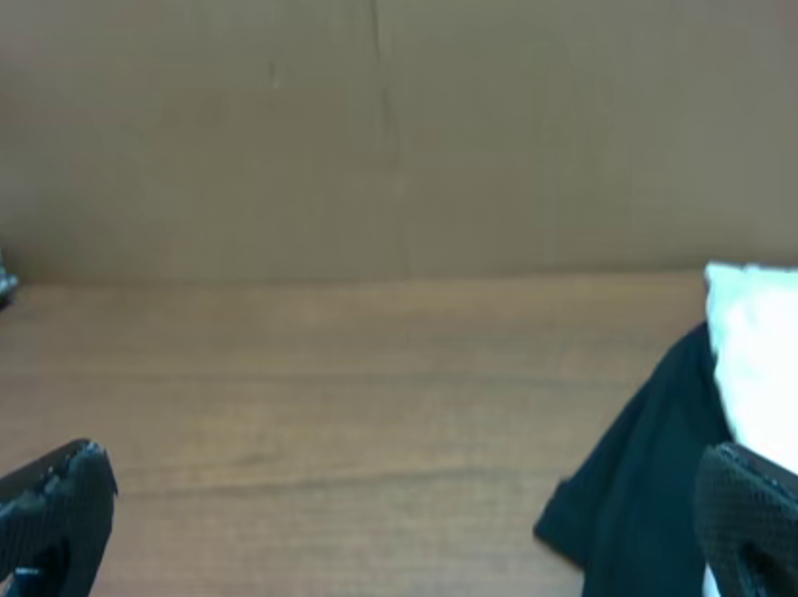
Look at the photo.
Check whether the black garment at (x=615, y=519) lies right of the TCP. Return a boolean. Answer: True
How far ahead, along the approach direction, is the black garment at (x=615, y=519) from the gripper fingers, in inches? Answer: 7.4
